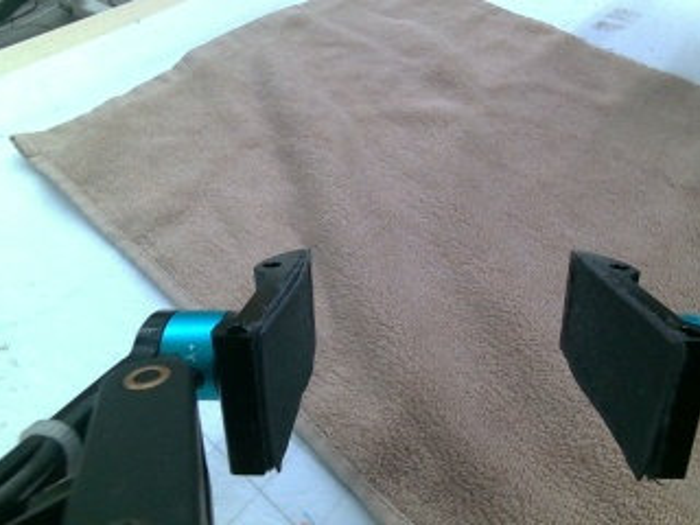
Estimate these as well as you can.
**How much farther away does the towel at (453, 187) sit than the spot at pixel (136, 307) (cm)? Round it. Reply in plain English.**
It's 4 cm farther away.

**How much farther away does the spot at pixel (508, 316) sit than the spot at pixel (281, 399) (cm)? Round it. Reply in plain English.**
It's 12 cm farther away.

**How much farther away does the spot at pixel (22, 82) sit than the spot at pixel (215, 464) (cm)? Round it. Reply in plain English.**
It's 17 cm farther away.

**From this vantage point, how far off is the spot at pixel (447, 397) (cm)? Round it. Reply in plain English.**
The camera is 18 cm from the spot at pixel (447, 397).

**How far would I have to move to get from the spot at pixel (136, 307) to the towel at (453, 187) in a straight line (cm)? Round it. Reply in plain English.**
Best guess: 17 cm.

